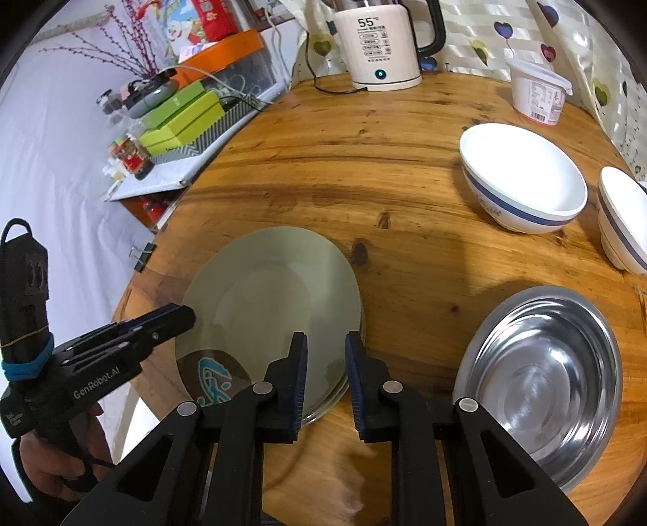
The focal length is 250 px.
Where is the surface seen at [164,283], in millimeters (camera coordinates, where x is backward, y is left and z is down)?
(-265, 197, 11)

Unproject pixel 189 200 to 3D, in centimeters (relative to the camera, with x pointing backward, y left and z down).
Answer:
(-34.6, 21.4, -12.0)

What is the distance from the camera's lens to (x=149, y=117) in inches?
14.94

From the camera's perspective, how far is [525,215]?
4.49 inches

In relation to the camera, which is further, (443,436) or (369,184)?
(369,184)

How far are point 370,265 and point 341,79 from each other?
526 millimetres

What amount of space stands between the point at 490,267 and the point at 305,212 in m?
0.177

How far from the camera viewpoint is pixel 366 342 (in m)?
0.164

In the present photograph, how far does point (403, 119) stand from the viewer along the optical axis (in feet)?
0.943

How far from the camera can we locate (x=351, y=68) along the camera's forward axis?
36.0cm

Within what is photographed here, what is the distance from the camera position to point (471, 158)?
0.138 meters

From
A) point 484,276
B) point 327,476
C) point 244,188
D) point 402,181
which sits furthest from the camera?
point 244,188

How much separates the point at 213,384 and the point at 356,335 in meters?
0.110

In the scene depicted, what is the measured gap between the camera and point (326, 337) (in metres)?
0.144

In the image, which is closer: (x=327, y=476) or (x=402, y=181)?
(x=327, y=476)

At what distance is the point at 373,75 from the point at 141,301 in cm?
52.6

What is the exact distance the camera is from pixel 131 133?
1.829 ft

